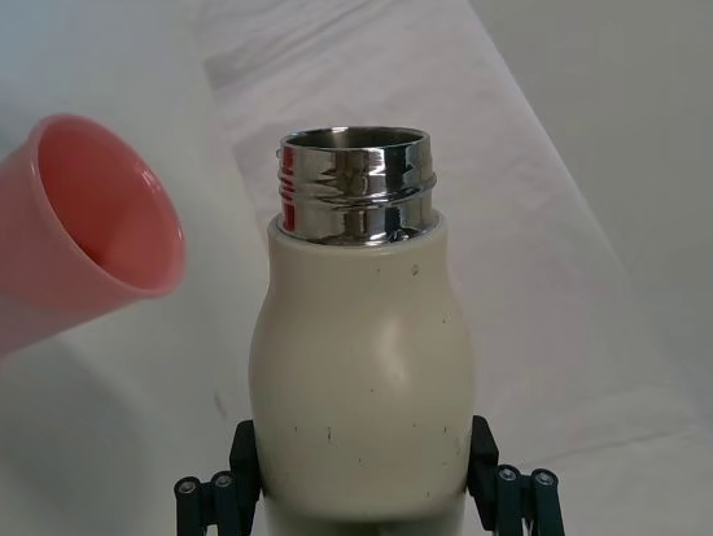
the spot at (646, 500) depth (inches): 17.0
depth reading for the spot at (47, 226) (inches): 5.4
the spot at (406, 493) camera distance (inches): 5.6
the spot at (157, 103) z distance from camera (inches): 17.1
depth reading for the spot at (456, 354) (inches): 5.5
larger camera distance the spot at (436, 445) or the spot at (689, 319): spot at (689, 319)
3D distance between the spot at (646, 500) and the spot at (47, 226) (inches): 19.2
